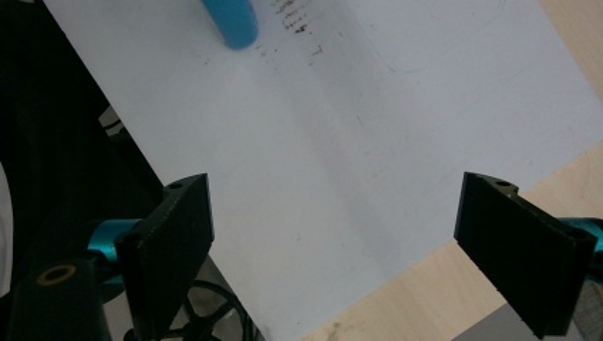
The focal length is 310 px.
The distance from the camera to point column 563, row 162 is 0.38 m.
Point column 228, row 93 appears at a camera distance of 0.36 m.
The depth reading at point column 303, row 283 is 0.37 m.
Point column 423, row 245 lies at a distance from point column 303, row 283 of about 0.15 m.
